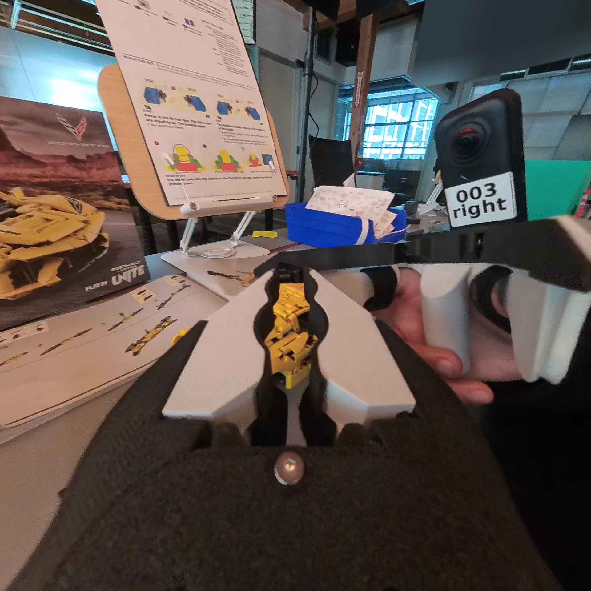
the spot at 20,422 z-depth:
20.6 centimetres
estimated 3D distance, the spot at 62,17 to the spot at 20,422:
545.0 centimetres
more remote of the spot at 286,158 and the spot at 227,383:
the spot at 286,158
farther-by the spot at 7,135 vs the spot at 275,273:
16.4 centimetres
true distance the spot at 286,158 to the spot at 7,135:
522.9 centimetres
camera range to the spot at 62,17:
317.0 centimetres
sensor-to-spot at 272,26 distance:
375.9 centimetres
